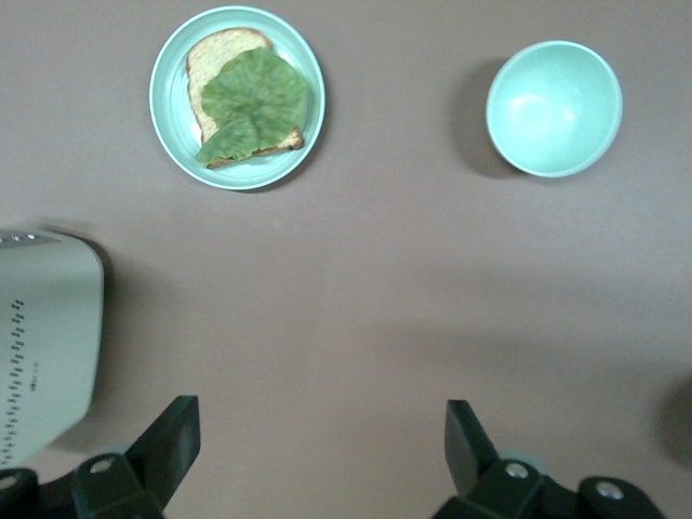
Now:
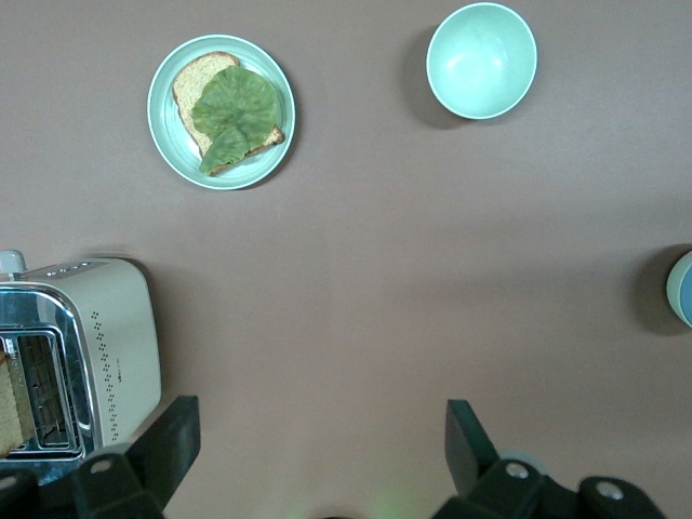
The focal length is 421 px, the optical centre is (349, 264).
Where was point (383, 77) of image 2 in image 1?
[433, 101]
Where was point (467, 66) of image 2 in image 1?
[532, 111]
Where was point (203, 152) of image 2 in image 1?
[205, 139]
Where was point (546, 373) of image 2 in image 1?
hidden
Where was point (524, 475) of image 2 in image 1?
on the gripper
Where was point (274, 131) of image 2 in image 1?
[293, 133]
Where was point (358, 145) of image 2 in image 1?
[386, 172]
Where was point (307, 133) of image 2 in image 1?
[331, 145]
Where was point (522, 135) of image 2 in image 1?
[577, 204]
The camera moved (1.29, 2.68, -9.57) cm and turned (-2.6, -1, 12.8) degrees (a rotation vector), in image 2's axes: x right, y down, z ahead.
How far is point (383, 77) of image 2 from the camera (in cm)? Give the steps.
In image 1: (433, 101)
Lens distortion: small
Without the rotation = (433, 101) rotated by (2.6, 1, -12.8) degrees = (401, 62)
Disparity in x = 401 - 383 = 18 px
Pixels from centre = 401 - 349 = 52 px
Depth = (focal length * move right - pixels from centre * move ahead) / disparity = (421 * 1.29 - 52 * (-9.57)) / 18 = (543.09 - (-497.64)) / 18 = 1040.73 / 18 = 57.8 cm
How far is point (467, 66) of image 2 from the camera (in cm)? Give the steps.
In image 1: (532, 111)
Lens distortion: small
Without the rotation = (532, 111) rotated by (2.6, 1, -12.8) degrees = (503, 49)
Disparity in x = 503 - 467 = 36 px
Pixels from centre = 503 - 349 = 154 px
Depth = (focal length * move right - pixels from centre * move ahead) / disparity = (421 * 1.29 - 154 * (-9.57)) / 36 = (543.09 - (-1473.78)) / 36 = 2016.87 / 36 = 56.0 cm
